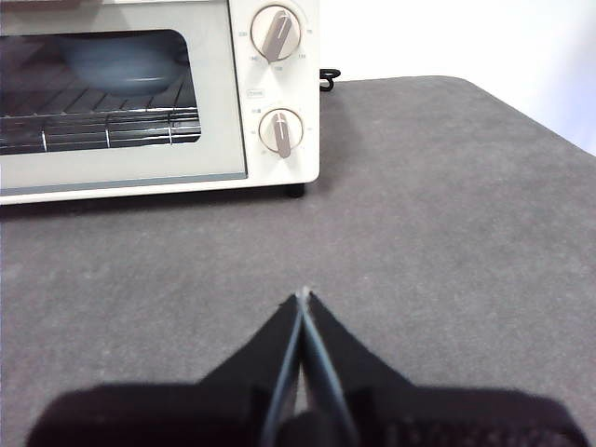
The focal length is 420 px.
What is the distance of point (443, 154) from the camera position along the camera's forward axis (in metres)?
0.495

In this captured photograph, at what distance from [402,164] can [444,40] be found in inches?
15.55

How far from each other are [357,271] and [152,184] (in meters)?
0.191

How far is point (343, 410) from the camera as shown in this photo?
0.074 m

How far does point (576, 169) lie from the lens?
18.16 inches

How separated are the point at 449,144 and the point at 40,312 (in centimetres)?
45.4

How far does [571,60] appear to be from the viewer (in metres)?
0.806

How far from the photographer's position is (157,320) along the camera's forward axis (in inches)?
11.05

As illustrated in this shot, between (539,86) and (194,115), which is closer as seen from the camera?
(194,115)

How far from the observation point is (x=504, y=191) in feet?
1.387

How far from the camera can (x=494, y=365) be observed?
25.2cm

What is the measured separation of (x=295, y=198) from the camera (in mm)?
411

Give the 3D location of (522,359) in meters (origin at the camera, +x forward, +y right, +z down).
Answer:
(0.255, 0.132, 0.083)

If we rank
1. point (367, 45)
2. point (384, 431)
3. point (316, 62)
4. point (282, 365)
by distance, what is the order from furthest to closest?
point (367, 45) > point (316, 62) > point (282, 365) > point (384, 431)

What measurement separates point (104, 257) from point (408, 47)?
2.057 feet

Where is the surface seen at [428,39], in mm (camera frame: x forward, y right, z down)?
(738, 216, -320)

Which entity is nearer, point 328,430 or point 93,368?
point 328,430

